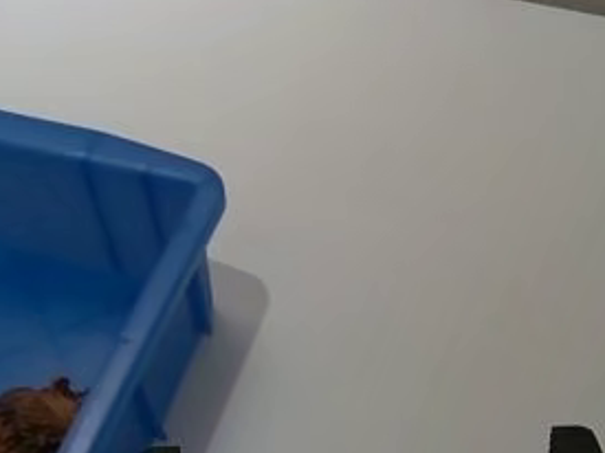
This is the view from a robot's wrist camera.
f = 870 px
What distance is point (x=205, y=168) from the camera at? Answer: ~0.302 m
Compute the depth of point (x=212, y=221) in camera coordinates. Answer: ~0.292 m
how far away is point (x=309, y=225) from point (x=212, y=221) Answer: ~0.092 m
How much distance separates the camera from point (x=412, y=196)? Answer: ~0.386 m
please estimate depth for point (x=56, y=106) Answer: ~0.425 m
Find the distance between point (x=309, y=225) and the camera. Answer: ~0.377 m
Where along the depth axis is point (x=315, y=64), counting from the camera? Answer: ~0.439 m
